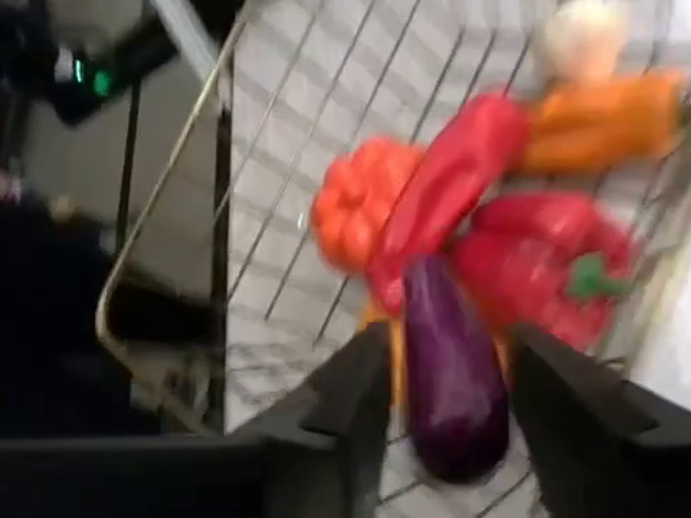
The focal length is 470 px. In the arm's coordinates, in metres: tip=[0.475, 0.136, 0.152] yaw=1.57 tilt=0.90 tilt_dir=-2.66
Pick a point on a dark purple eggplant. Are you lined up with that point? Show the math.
Dark purple eggplant: pixel (451, 366)
Spot straight below the gripper: (447, 340)
Error right in the image ~ 0.005 m
Error up in the image ~ -0.007 m
Image right, in the arm's axes = (cos(yaw), sin(yaw)) = (cos(1.57), sin(1.57)) = (0.001, 1.000)
Image up, in the arm's axes = (-sin(yaw), cos(yaw)) = (-1.000, 0.001)
Move = error right * image right + error up * image up = 0.005 * (0.001, 1.000) + (-0.007) * (-1.000, 0.001) = (0.007, 0.005) m
Goal = tip + move = (0.475, 0.136) + (0.007, 0.005) = (0.482, 0.141) m
Length of the move = sqrt(0.007**2 + 0.005**2) = 0.009 m
Lined up (within 0.02 m)? 0.009 < 0.02, so yes
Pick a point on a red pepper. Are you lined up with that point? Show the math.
Red pepper: pixel (544, 259)
Spot straight below the gripper: (447, 340)
Error right in the image ~ 0.008 m
Error up in the image ~ 0.051 m
Image right, in the arm's axes = (cos(yaw), sin(yaw)) = (cos(1.57), sin(1.57)) = (0.001, 1.000)
Image up, in the arm's axes = (-sin(yaw), cos(yaw)) = (-1.000, 0.001)
Move = error right * image right + error up * image up = 0.008 * (0.001, 1.000) + 0.051 * (-1.000, 0.001) = (-0.051, 0.008) m
Goal = tip + move = (0.475, 0.136) + (-0.051, 0.008) = (0.424, 0.144) m
Length of the move = sqrt((-0.051)**2 + 0.008**2) = 0.052 m
Lined up (within 0.02 m)? 0.052 >= 0.02, so no
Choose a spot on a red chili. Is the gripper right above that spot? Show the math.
Red chili: pixel (444, 173)
Spot straight below the gripper: (447, 340)
Error right in the image ~ -0.031 m
Error up in the image ~ 0.099 m
Image right, in the arm's axes = (cos(yaw), sin(yaw)) = (cos(1.57), sin(1.57)) = (0.001, 1.000)
Image up, in the arm's axes = (-sin(yaw), cos(yaw)) = (-1.000, 0.001)
Move = error right * image right + error up * image up = -0.031 * (0.001, 1.000) + 0.099 * (-1.000, 0.001) = (-0.099, -0.031) m
Goal = tip + move = (0.475, 0.136) + (-0.099, -0.031) = (0.376, 0.105) m
Length of the move = sqrt((-0.099)**2 + (-0.031)**2) = 0.104 m
Lined up (within 0.02 m)? 0.104 >= 0.02, so no
